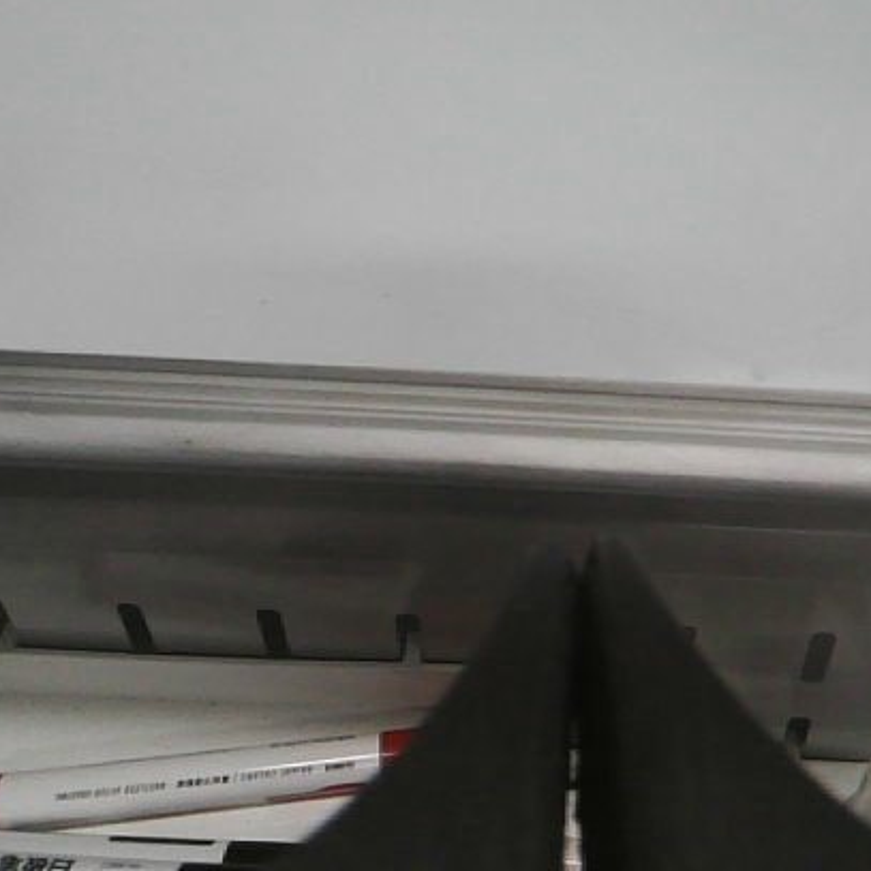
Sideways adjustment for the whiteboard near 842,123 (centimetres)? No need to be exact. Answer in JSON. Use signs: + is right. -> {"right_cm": 5}
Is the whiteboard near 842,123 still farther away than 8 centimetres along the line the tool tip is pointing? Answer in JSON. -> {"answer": true}
